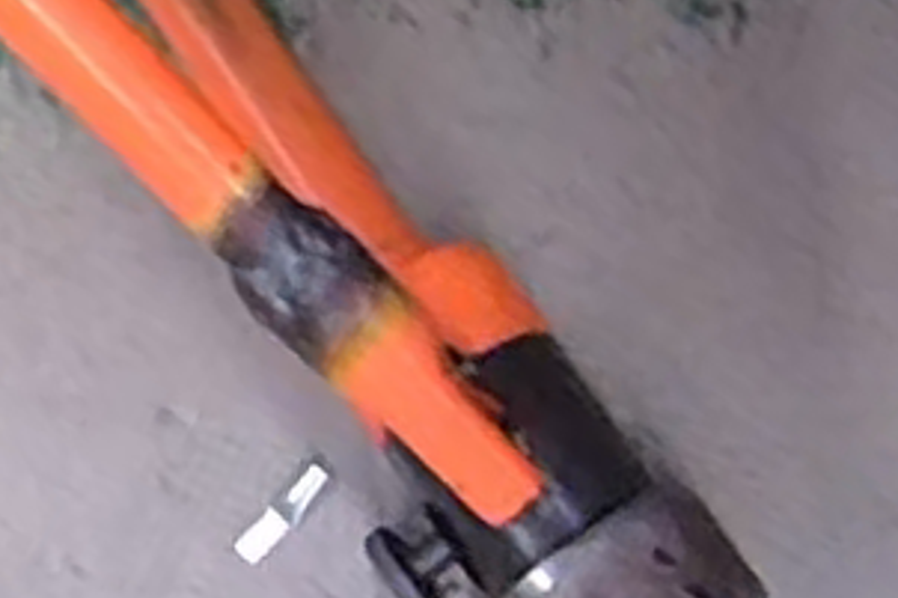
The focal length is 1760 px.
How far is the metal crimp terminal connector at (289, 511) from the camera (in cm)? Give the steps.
Endpoints: (325, 464), (242, 561)
Physical size ≈ 3.3 cm
Size in the image = √((325 − 242)² + (561 − 464)²) = 128 px
Depth = focal length × physical size / size in the image = 1760 × 3.3 / 128 = 45.4 cm
